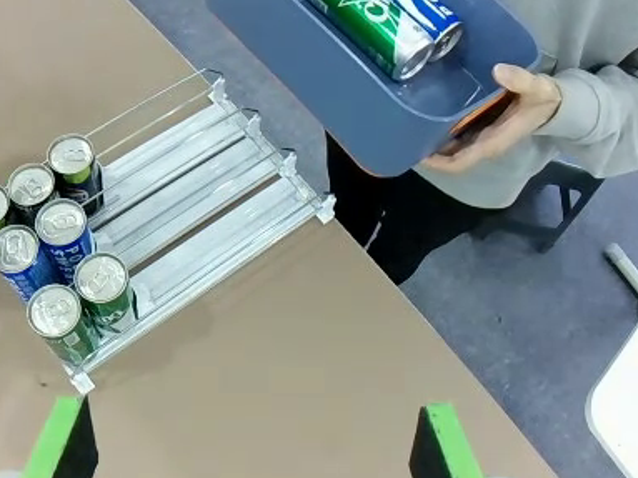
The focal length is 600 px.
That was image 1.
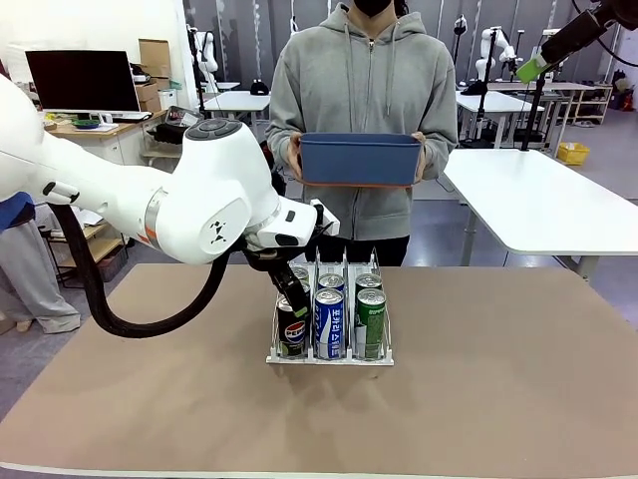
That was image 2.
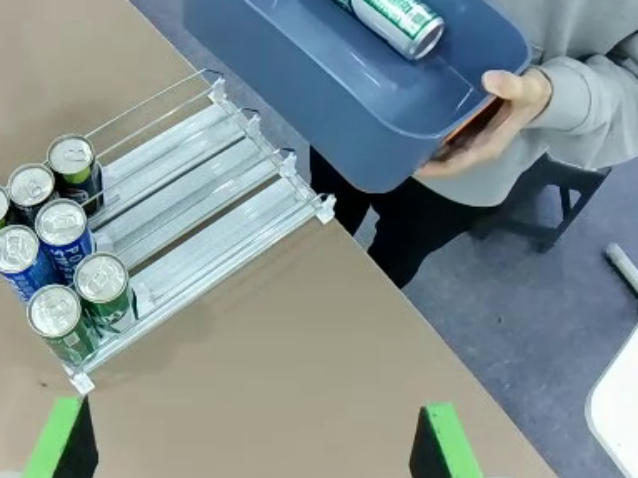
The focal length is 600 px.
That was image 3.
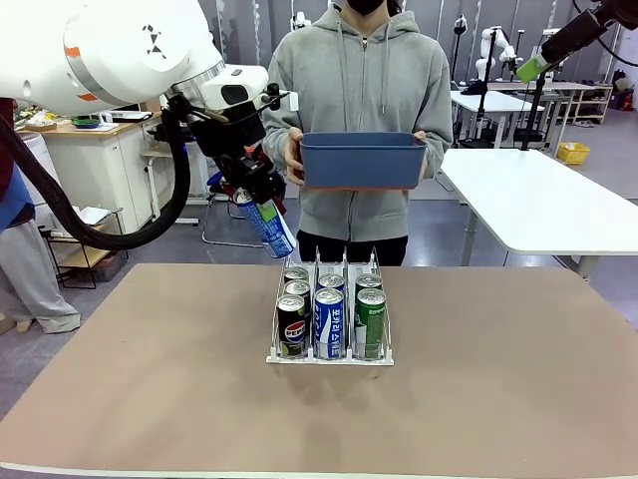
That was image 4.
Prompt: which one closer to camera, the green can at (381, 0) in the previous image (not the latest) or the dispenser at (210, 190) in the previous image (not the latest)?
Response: green can

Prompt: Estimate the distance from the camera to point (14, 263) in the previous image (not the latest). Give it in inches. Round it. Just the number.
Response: 21

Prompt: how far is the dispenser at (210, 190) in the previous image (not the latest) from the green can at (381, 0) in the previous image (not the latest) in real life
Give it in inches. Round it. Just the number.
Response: 13

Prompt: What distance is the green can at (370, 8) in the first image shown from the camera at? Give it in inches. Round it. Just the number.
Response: 20

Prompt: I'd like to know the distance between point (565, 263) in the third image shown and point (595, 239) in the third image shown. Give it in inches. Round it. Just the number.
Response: 7

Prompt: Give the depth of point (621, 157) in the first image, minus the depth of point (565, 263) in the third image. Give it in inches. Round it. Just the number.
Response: -53

